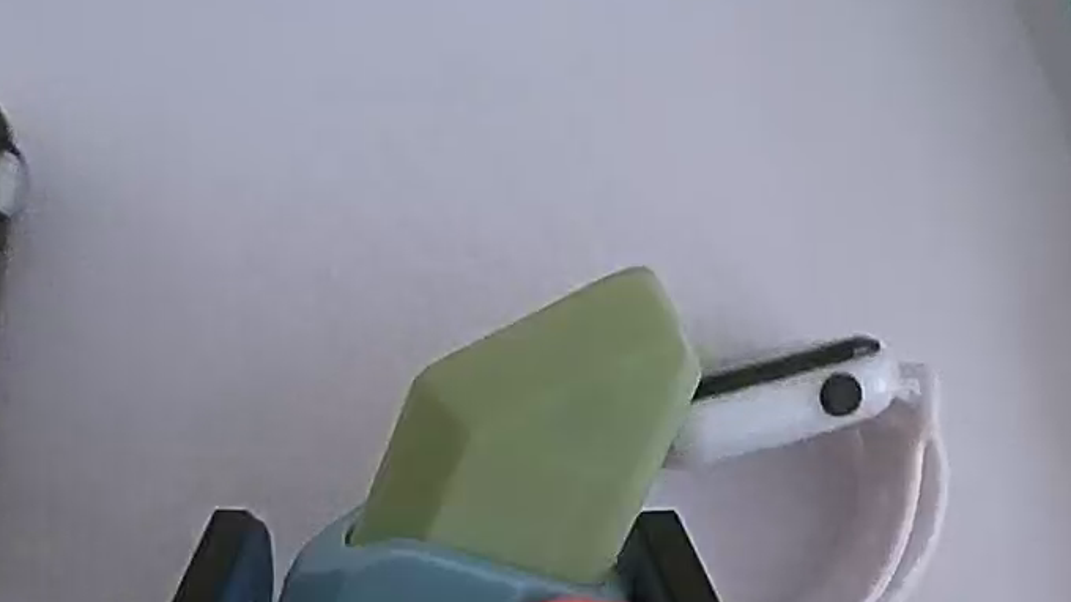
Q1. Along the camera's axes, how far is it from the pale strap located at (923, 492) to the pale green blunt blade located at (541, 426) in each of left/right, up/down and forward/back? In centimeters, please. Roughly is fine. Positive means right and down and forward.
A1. (-6, -2, -3)

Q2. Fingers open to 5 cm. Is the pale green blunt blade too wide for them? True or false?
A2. false

